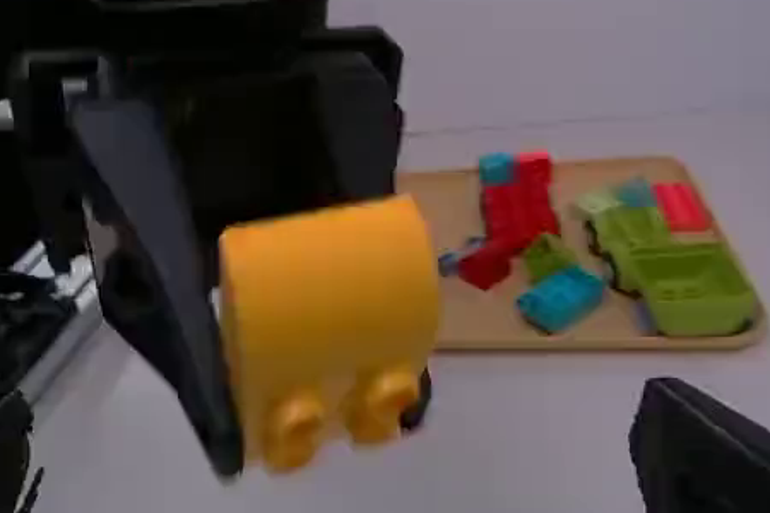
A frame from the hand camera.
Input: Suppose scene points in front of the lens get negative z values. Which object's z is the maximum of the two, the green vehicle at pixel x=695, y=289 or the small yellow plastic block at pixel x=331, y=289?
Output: the small yellow plastic block
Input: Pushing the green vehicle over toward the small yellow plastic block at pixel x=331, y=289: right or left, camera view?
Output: left
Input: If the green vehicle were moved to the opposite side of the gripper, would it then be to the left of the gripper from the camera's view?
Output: yes
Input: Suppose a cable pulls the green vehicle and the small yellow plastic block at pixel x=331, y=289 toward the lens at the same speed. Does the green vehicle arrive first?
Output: no
